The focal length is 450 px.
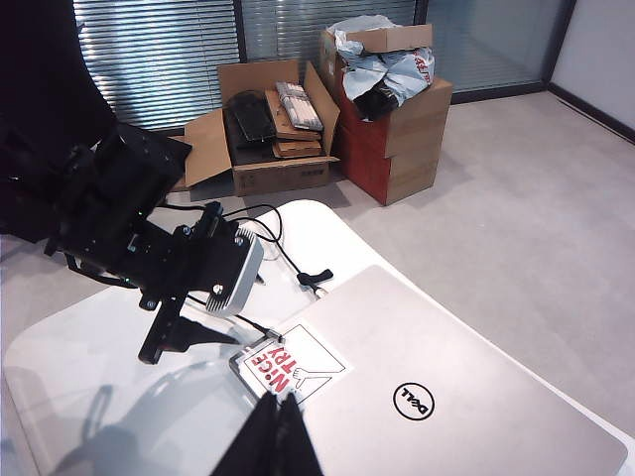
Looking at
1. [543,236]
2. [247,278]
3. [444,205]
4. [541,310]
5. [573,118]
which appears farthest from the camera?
[573,118]

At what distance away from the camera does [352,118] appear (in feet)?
6.03

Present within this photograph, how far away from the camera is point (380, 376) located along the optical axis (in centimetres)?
46.8

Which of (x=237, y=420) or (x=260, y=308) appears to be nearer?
(x=237, y=420)

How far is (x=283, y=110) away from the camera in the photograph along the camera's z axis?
2037 millimetres

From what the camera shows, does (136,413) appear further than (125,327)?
No

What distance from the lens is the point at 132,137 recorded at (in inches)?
14.30

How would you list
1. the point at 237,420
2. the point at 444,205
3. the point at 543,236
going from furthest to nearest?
the point at 444,205
the point at 543,236
the point at 237,420

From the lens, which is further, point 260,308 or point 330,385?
point 260,308

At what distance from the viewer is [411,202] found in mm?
1908

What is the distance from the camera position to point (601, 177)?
2.06 metres

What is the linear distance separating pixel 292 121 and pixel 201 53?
57.5 centimetres

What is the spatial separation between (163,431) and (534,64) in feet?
9.70

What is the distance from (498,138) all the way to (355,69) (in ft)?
3.62

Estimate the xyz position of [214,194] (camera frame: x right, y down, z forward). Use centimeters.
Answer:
(-45.6, -17.5, 189.5)

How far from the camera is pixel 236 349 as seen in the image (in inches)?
20.17

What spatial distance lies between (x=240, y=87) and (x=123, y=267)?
196.5cm

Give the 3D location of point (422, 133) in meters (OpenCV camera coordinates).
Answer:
(0.382, -0.399, 1.746)

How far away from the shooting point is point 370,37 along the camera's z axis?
4.990 ft

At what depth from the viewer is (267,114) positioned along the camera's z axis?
6.589ft

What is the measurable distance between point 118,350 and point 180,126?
1948 mm

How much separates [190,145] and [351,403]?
175.4 centimetres

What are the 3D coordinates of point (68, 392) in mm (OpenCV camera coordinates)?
(-264, 162, 471)
